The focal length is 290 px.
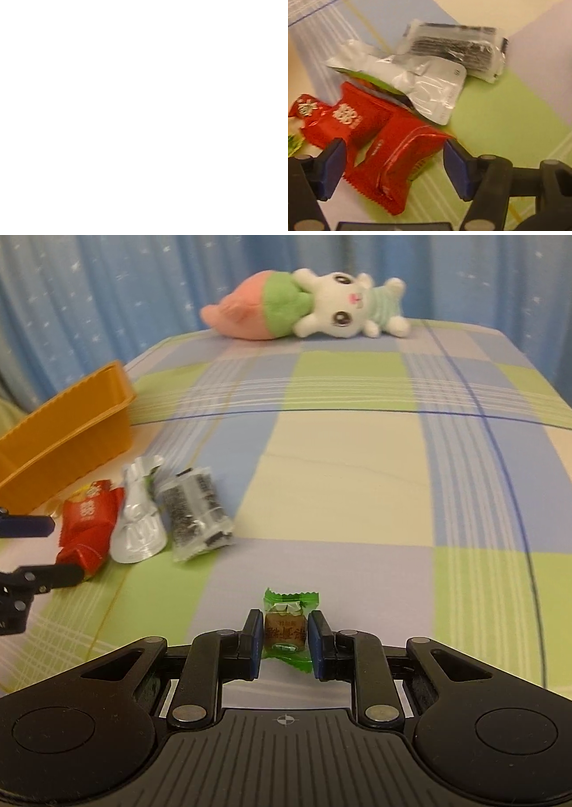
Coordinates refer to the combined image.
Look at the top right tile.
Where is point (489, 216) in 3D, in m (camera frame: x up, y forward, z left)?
(-0.026, 0.070, -0.015)

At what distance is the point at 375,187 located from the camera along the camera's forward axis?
171 millimetres

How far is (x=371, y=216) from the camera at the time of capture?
0.180 metres

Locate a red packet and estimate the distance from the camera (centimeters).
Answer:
(402,170), 17.2 centimeters

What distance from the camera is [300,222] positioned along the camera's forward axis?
6.2 centimetres

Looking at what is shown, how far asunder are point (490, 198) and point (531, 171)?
0.090 ft

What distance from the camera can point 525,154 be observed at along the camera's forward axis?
192 millimetres

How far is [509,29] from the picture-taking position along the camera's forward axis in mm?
254

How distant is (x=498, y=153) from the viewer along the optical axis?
0.639 feet

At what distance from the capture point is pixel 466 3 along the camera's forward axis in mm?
279

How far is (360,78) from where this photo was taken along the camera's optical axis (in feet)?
0.717

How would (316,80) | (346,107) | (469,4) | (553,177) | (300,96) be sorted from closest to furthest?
1. (553,177)
2. (346,107)
3. (300,96)
4. (316,80)
5. (469,4)

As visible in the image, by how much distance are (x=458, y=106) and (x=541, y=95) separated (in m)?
0.066

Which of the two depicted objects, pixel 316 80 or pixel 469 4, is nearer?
pixel 316 80

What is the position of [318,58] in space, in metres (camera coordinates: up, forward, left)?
(0.053, 0.260, 0.106)

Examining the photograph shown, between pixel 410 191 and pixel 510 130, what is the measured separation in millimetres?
81

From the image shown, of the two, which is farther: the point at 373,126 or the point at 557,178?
the point at 373,126

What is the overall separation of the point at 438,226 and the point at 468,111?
0.154 meters
